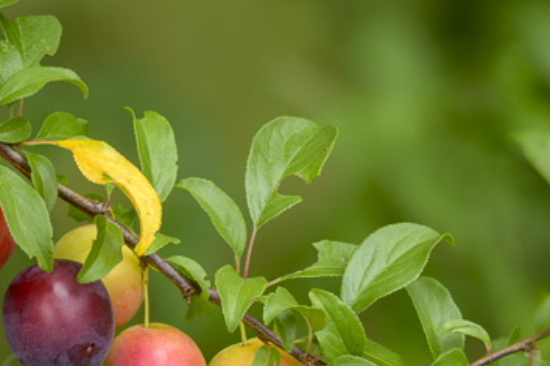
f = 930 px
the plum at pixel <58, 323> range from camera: 22.1 centimeters
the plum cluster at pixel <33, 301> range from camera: 22.4 centimeters
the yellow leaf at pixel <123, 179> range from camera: 20.8 centimeters
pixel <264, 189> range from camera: 23.1 centimeters
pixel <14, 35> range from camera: 22.1 centimeters
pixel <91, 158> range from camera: 20.7 centimeters
